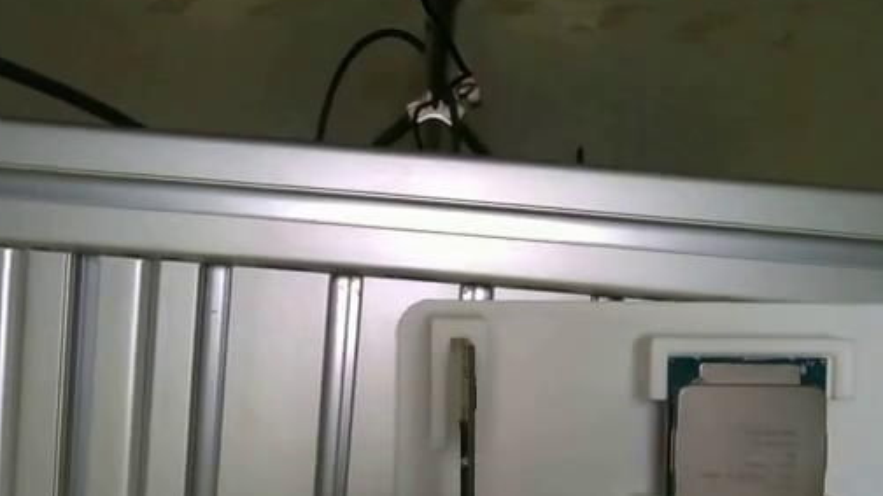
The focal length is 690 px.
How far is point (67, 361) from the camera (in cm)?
21.0
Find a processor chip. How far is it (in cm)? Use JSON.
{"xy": [747, 439], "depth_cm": 19.1}
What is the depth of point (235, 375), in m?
0.211
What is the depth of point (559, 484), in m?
0.204
